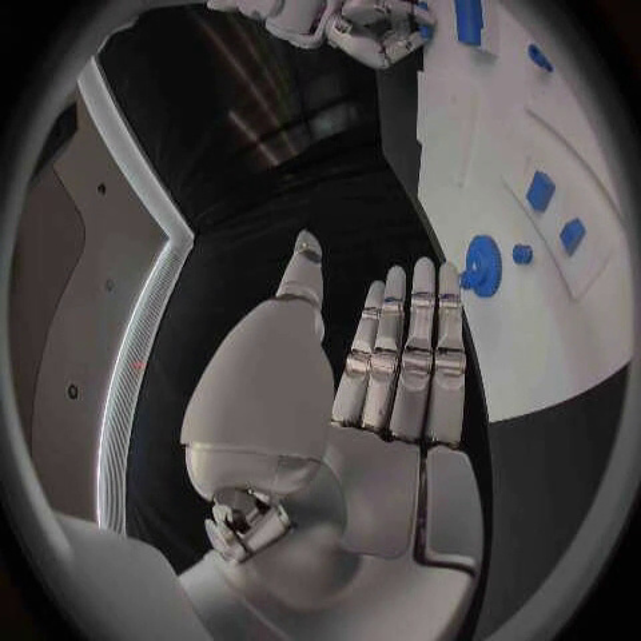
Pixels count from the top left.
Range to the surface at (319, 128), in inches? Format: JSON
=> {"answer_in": 36.9}
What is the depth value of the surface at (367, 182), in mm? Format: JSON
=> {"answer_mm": 1112}
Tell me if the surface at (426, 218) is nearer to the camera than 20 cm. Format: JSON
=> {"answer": false}
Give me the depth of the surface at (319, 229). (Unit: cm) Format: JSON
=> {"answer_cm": 104.4}
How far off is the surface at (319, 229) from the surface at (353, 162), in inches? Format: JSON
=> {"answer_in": 20.8}
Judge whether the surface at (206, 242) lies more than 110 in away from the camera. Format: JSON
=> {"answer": false}
